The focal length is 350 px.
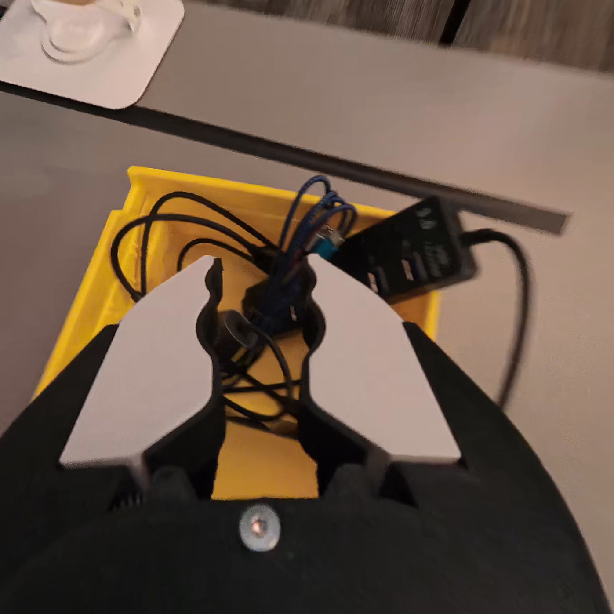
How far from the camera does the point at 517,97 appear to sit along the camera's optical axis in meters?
0.36

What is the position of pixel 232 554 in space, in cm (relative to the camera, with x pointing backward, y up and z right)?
(-4.9, -3.3, -1.1)

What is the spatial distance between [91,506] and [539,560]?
6.7 centimetres

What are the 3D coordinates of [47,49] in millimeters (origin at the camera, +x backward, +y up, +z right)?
(-355, 300, -305)

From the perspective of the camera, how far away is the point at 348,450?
7.1 cm

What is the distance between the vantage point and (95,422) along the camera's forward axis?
0.07 meters

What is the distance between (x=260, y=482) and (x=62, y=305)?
0.24 metres

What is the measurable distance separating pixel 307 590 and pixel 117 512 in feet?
0.09

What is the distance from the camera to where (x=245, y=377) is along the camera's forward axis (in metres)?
0.28

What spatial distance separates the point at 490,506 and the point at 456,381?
2.6cm

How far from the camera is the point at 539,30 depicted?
1.25 m

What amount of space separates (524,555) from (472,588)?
13 mm

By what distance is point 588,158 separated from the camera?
0.35 metres

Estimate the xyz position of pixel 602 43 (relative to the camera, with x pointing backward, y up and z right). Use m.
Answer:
(-1.241, 0.880, 0.960)

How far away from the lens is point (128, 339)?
8.5 cm

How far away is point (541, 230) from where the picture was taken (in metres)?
0.33

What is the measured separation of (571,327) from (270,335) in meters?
0.24

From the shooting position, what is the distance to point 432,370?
86mm
